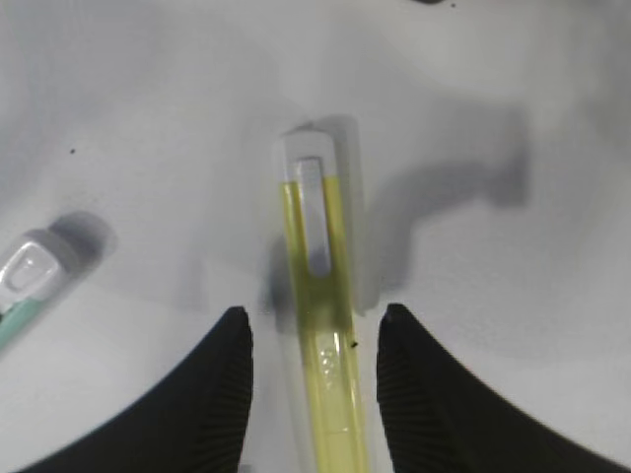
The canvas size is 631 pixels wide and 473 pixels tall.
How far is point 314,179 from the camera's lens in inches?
5.12

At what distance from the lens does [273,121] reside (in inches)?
5.02

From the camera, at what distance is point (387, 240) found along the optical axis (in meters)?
0.136

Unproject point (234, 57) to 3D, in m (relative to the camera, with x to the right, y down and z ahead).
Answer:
(-0.021, -0.041, 0.124)

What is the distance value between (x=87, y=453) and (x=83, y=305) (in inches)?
3.03

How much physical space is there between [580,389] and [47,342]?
155 millimetres

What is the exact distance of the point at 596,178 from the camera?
137 mm

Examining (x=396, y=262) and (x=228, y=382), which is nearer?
(x=228, y=382)

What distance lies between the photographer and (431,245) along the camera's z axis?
13.7cm

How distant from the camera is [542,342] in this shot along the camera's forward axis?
0.473 ft

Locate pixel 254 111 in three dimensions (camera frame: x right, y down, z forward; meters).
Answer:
(-0.016, -0.028, 0.127)

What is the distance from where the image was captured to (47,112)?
0.403ft

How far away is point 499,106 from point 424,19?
0.101 ft

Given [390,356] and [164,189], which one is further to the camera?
[164,189]

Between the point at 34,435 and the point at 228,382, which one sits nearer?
the point at 228,382

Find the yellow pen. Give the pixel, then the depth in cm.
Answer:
(322, 326), 13.6 cm

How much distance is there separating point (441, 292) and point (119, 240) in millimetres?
90

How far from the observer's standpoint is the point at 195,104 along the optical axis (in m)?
0.125
